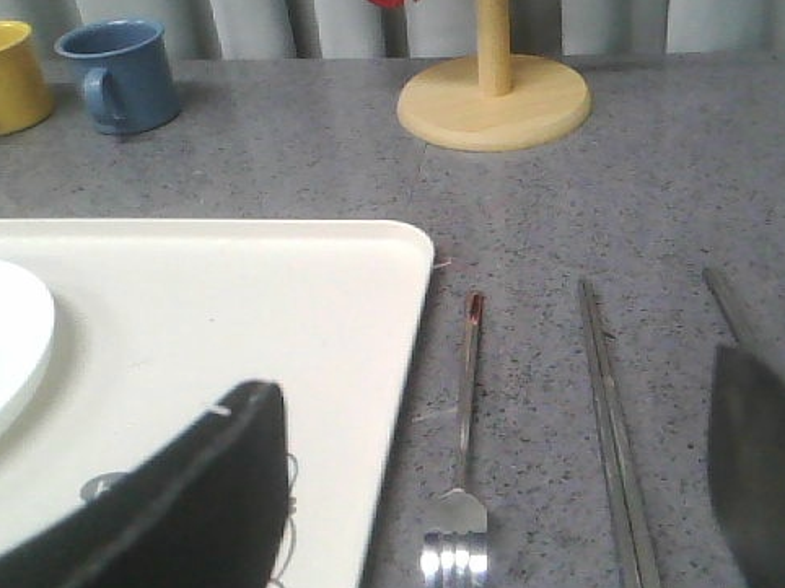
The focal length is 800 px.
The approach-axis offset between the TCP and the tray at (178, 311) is 28.1 centimeters.
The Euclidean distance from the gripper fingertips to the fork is 20.7 centimeters.
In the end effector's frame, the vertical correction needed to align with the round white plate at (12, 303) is 12.0 centimeters down.
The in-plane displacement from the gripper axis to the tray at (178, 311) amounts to 16.8 centimeters to the left and 12.7 centimeters down.
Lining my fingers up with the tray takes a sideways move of 16.8 centimeters to the left.
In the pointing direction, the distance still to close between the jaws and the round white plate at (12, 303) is 27.6 centimeters.
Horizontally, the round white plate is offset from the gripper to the left.
